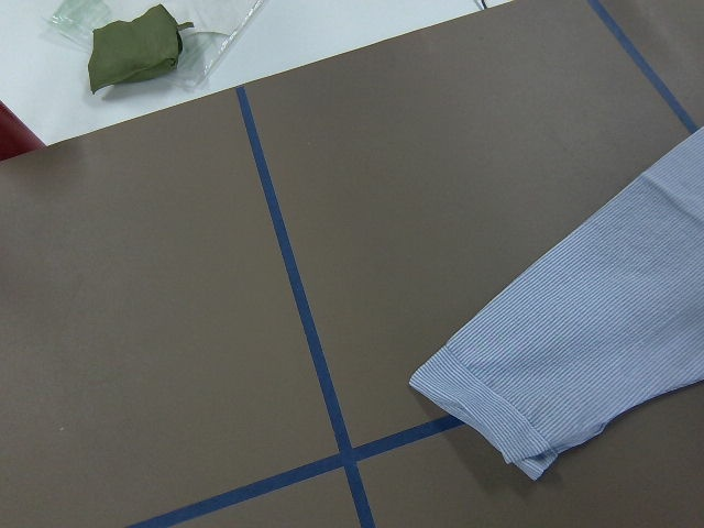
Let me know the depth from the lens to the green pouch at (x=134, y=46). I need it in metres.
Estimated at 0.684 m.
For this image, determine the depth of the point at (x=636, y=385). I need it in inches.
Around 15.4 in.
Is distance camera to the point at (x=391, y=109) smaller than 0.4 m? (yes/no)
no
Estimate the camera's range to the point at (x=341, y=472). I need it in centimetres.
Maybe 38.9 cm.
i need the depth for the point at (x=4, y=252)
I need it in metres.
The depth is 0.497 m.
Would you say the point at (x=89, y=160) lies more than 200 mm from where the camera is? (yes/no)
yes
